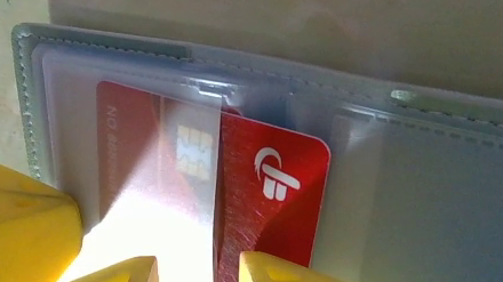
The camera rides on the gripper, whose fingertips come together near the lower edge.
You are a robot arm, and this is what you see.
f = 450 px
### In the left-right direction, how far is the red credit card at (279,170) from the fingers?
15 mm right

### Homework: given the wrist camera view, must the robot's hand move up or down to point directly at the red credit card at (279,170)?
up

